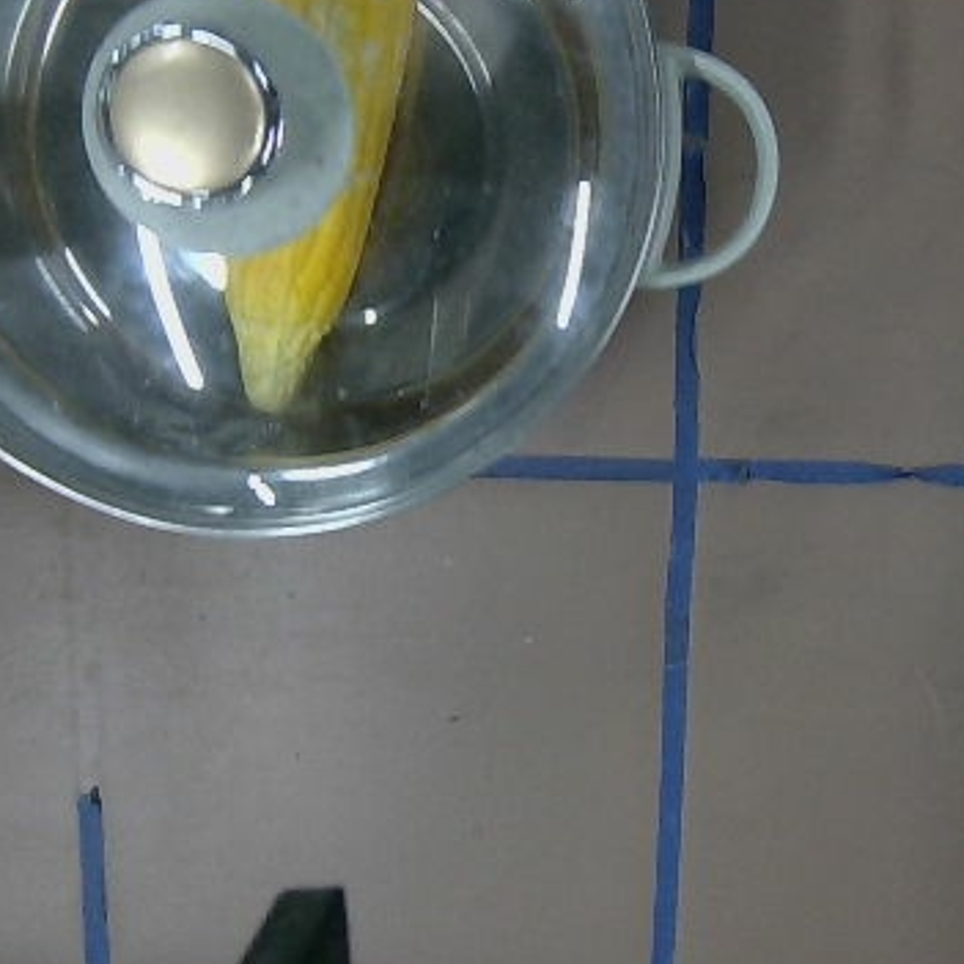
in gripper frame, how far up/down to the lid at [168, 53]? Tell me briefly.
Shift 0.134 metres up.

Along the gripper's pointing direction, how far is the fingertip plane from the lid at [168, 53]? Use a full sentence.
The forward offset of the lid at [168, 53] from the gripper's fingertips along the approach axis is 0.159 metres.

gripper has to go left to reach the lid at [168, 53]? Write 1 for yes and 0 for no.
1

